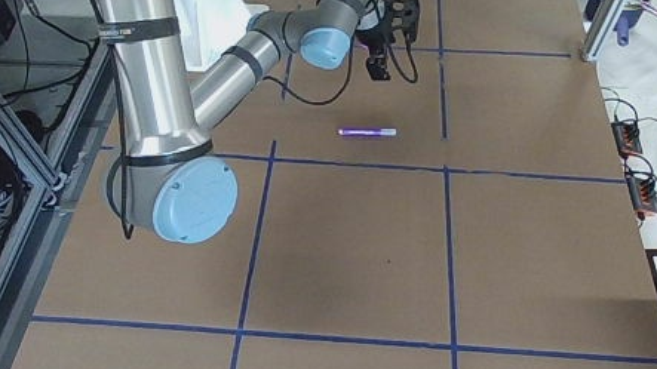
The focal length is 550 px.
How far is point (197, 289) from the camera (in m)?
1.070
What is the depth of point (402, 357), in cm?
99.6
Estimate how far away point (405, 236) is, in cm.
114.1
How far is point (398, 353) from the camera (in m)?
1.002
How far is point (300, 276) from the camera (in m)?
1.087
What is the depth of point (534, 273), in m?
1.093
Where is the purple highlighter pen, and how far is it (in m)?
(346, 131), 1.295 m
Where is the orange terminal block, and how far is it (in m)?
(641, 187), 1.287 m
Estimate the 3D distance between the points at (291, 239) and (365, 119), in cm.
36.8
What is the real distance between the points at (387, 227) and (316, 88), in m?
0.437
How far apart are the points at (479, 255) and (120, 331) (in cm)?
71.2
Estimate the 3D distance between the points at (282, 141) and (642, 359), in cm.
85.4
